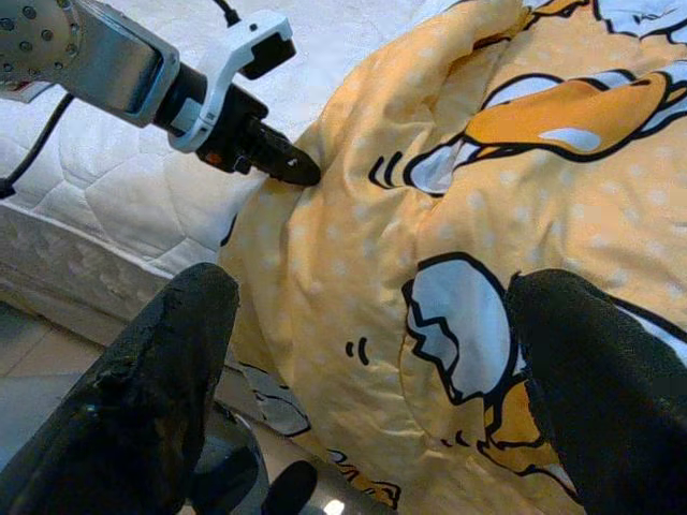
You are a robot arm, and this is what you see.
distance camera the cloth at (x=429, y=215) Answer: 29.2cm
Which of point (x=157, y=402) and point (x=609, y=104) is at the greater distance from the camera? Answer: Point (x=609, y=104)
distance camera point (x=400, y=256) Answer: 29.8cm
